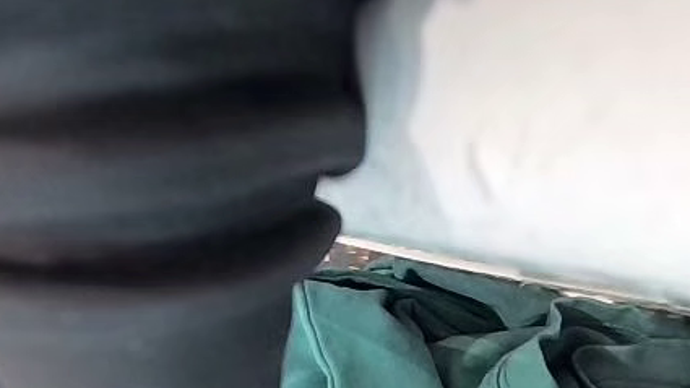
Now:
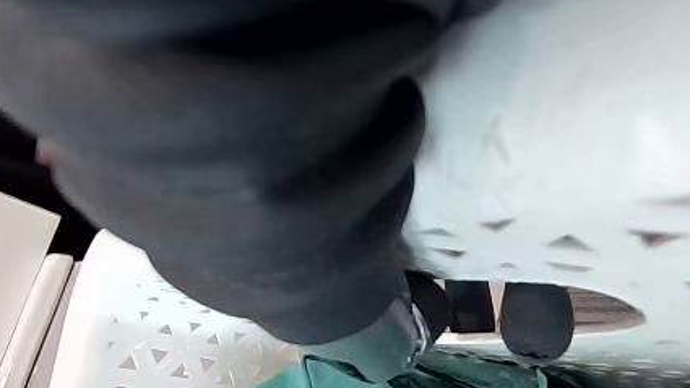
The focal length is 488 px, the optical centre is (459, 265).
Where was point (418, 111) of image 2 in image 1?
on the gripper
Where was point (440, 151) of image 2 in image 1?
moved
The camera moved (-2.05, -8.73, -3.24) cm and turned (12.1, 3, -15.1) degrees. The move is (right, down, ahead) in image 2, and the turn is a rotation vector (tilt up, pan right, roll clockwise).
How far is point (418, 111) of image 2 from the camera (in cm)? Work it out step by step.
Same point in image 1: it moves with the camera, so can't triangulate
Depth by eye ~ 6.1 cm
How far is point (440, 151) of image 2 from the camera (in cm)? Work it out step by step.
Same point in image 1: it moved, so can't triangulate
Depth by eye ~ 6.9 cm
